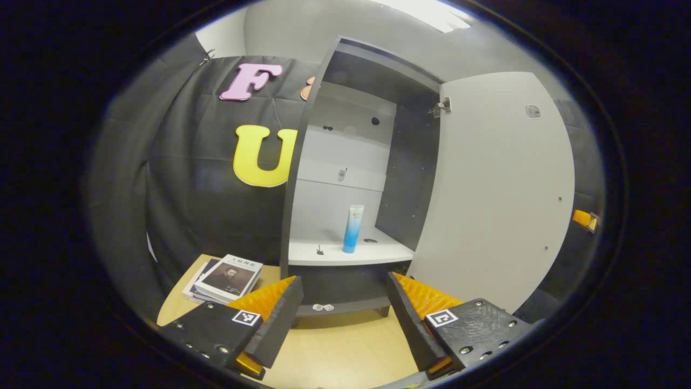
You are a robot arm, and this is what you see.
[request] In terms of distance from the camera, does the surface at (453, 102) exceed the surface at (473, 136)? Write 1 for yes and 0 for no.
[reply] 1
[request] How far away from the viewer does the surface at (208, 142) sit?
[reply] Looks like 59.4 cm.
[request] Estimate how far from the lens the surface at (410, 75) is.
[reply] I'd say 34.8 cm.
